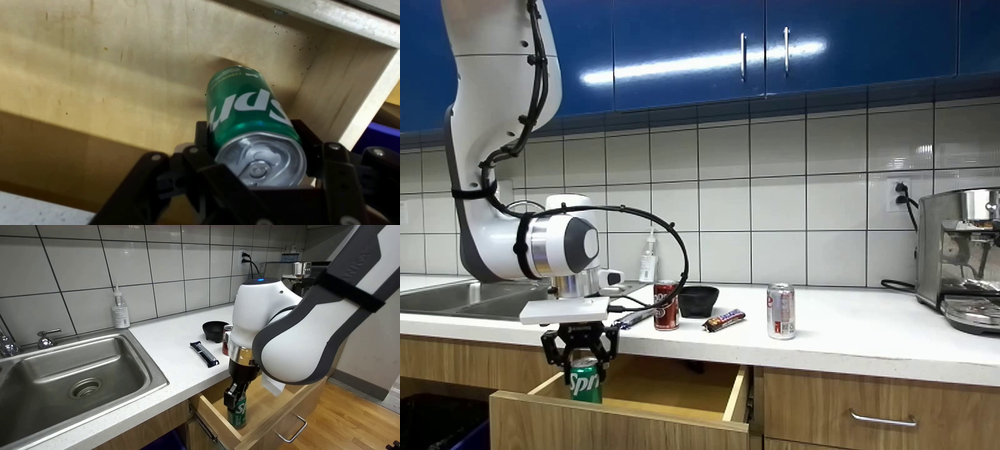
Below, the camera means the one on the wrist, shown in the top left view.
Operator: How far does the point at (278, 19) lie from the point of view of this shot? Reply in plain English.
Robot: Along the camera's viewing axis, the point at (278, 19) is 21.2 cm out.
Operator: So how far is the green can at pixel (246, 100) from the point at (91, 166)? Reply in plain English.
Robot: The green can at pixel (246, 100) and the point at (91, 166) sit about 23.1 cm from each other.
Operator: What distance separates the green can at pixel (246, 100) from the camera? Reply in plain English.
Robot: The photo places the green can at pixel (246, 100) at a depth of 14.4 cm.
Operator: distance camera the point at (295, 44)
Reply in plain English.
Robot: Seen from the camera, the point at (295, 44) lies at a depth of 22.0 cm.
